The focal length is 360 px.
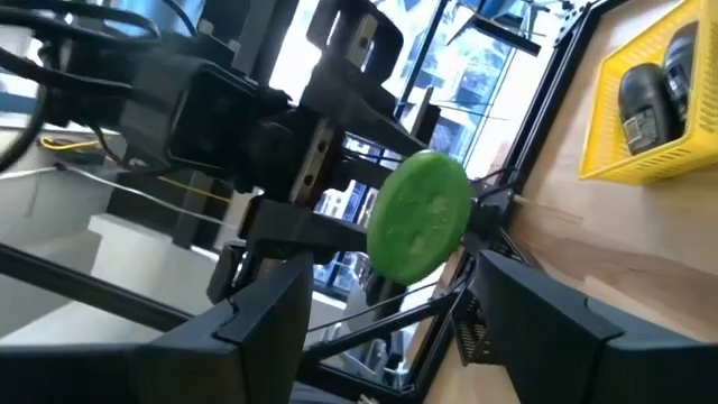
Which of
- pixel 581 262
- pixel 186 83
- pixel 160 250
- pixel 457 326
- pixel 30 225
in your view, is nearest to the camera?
pixel 186 83

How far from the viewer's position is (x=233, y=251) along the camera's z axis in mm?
192

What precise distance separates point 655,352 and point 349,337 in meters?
0.629

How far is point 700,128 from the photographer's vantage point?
0.261 m

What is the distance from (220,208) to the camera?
3.614m

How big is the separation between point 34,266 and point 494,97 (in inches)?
143.77

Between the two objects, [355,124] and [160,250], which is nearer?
[355,124]

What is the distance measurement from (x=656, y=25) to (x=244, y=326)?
452 millimetres

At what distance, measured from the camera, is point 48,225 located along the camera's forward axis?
2945 millimetres

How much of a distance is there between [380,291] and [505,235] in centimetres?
58.3

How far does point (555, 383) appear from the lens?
69 millimetres

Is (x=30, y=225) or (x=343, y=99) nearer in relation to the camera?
(x=343, y=99)

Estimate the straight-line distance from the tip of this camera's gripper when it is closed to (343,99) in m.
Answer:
0.099

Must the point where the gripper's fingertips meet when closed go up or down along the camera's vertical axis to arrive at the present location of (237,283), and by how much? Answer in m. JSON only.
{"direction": "down", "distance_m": 0.027}

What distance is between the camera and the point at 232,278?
193 millimetres

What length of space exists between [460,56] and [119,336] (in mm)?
3882

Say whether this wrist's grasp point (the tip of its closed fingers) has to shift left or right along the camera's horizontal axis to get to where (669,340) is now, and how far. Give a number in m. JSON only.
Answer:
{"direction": "right", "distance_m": 0.037}

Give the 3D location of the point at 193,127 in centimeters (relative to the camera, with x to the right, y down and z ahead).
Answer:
(-8.4, -3.6, 17.4)

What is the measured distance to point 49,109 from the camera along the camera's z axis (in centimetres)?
19.6

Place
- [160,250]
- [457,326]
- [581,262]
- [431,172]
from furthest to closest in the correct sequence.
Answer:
1. [160,250]
2. [457,326]
3. [581,262]
4. [431,172]

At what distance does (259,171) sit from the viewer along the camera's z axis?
0.654 ft

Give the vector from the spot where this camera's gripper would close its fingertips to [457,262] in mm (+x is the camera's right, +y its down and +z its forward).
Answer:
(174, 105, 626)

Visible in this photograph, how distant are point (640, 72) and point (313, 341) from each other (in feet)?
1.990

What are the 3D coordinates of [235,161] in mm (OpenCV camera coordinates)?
(-73, -22, 199)

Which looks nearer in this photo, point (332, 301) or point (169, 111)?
point (169, 111)

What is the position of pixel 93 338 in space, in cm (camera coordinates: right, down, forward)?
(-217.0, 108.8, 283.9)

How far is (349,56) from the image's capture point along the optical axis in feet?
0.659
